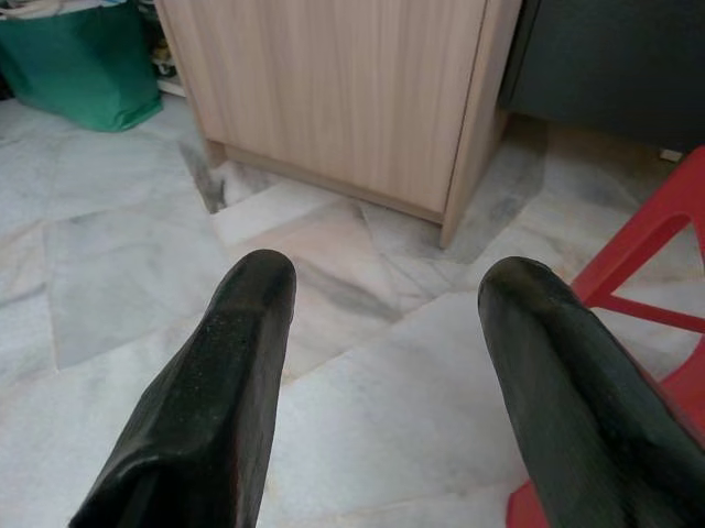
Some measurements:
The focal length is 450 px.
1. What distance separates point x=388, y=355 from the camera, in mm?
Point x=388, y=355 sits about 735 millimeters away.
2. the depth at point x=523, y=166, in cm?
The depth is 102.7 centimeters.
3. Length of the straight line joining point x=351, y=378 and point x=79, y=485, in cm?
About 40.3 centimeters.
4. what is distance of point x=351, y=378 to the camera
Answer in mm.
Maybe 709 millimeters.
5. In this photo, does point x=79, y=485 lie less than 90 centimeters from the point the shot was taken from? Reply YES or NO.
YES
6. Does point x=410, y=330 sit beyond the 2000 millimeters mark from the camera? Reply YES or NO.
NO
